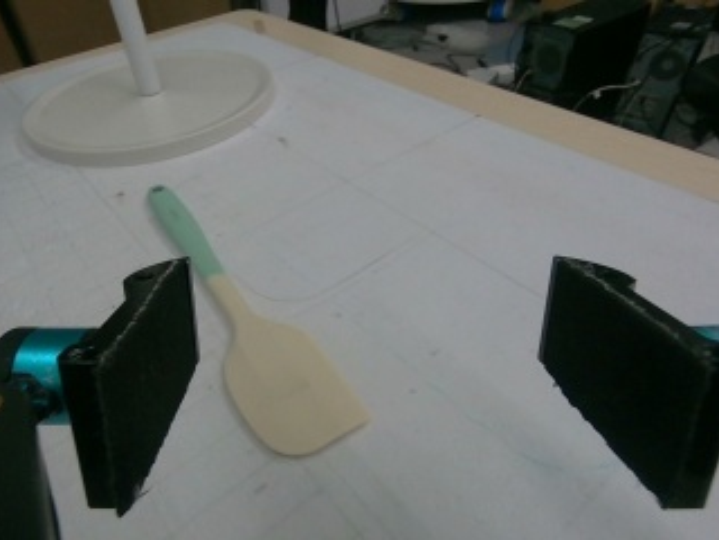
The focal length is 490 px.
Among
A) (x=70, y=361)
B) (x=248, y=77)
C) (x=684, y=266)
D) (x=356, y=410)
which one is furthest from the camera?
(x=248, y=77)

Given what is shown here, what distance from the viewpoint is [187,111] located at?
36.5 centimetres

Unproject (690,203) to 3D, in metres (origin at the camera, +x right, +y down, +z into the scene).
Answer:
(0.174, -0.035, 0.272)

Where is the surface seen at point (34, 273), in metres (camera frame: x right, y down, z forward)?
(-0.174, 0.002, 0.247)

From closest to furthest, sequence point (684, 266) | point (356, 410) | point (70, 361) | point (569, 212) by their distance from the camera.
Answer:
point (70, 361)
point (356, 410)
point (684, 266)
point (569, 212)

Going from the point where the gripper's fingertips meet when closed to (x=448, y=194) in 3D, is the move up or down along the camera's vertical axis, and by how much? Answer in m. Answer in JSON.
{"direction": "up", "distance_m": 0.050}

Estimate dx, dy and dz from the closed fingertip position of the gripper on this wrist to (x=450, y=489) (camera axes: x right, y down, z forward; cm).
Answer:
(3.0, 6.4, 4.7)

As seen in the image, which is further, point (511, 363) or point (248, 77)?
point (248, 77)

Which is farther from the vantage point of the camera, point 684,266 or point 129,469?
point 684,266

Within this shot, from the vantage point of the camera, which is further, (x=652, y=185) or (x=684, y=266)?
(x=652, y=185)

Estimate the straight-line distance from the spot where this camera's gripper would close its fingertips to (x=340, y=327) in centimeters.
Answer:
10.3

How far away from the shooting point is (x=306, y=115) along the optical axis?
1.229 ft

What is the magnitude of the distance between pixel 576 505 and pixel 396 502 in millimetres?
55

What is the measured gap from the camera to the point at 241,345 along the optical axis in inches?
8.09

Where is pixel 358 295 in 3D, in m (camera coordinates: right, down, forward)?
(-0.001, 0.012, 0.228)

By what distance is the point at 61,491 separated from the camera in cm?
16.0

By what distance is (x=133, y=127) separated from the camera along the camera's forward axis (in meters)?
0.35

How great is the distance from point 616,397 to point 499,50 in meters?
2.53

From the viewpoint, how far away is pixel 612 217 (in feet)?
0.87

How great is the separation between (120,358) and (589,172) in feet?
0.97

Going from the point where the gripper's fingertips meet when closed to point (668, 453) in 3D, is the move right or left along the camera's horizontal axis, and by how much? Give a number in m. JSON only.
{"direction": "right", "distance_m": 0.044}

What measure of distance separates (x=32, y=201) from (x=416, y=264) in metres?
0.25

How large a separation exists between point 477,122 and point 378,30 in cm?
253.2

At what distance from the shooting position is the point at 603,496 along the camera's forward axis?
0.519 ft

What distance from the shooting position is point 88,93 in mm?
407

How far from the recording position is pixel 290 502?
15.7 cm

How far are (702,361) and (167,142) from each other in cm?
33.0
